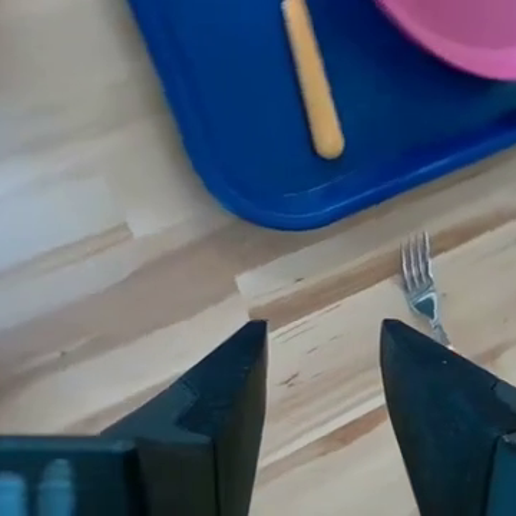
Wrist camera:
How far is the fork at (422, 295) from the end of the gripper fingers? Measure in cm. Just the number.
25.0

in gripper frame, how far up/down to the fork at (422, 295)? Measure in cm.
down 8.5

